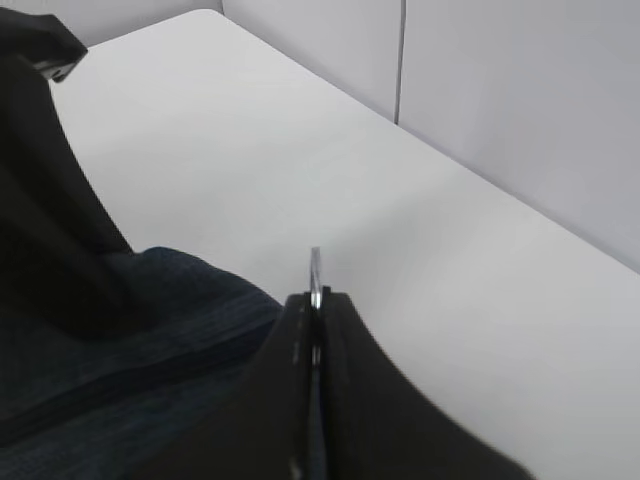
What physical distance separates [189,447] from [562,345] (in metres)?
0.324

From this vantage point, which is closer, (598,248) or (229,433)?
(229,433)

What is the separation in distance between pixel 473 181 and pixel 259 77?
0.309 meters

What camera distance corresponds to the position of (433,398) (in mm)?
310

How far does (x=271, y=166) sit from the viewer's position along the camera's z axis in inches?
19.21

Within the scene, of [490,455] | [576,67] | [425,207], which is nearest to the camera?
[490,455]

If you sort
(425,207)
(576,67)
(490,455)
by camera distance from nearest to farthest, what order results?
(490,455)
(576,67)
(425,207)

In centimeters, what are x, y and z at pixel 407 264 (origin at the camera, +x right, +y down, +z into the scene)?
(6.7, 3.4, 38.7)

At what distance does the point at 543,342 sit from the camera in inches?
13.00

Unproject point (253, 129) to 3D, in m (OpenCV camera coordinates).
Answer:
(-0.075, -0.100, 0.535)

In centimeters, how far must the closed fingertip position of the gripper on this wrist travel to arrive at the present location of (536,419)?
23.5

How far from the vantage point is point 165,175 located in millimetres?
491

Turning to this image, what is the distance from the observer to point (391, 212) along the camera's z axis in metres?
0.429

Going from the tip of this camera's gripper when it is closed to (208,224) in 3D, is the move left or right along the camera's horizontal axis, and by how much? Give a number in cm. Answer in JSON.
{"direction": "left", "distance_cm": 10.0}

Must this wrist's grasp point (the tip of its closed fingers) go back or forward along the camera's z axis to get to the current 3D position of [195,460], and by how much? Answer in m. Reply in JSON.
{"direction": "back", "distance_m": 0.063}

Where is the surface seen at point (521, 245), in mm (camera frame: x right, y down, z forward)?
(158, 19, 392)

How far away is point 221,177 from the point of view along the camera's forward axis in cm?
48.2

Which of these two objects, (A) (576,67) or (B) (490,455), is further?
(A) (576,67)

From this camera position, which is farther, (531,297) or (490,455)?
(531,297)

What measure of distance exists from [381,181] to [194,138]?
0.214m

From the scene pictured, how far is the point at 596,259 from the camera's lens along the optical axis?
14.82 inches

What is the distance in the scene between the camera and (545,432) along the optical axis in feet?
0.948

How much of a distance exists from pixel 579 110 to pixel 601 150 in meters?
0.032

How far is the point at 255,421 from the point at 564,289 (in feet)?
1.135

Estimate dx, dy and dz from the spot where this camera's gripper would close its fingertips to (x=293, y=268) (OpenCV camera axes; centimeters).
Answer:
(-2.2, 1.2, 27.2)

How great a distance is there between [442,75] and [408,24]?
54 mm

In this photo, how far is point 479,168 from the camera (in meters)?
0.449
